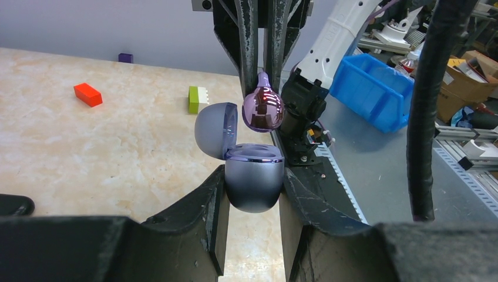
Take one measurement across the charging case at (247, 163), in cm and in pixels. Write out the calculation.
Physical span ~ 5.3 cm
Edges: (213, 104), (272, 206)
Span in the image = sqrt((272 - 213)**2 + (206 - 104)**2) = 118 px
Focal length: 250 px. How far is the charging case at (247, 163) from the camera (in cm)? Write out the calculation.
Distance = focal length * physical span / span in the image = 250 * 5.3 / 118 = 11.2 cm
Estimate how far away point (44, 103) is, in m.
0.490
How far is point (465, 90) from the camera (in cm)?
255.2
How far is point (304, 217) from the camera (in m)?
0.077
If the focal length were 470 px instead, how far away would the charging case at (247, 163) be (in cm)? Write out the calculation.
Distance = focal length * physical span / span in the image = 470 * 5.3 / 118 = 21.1 cm
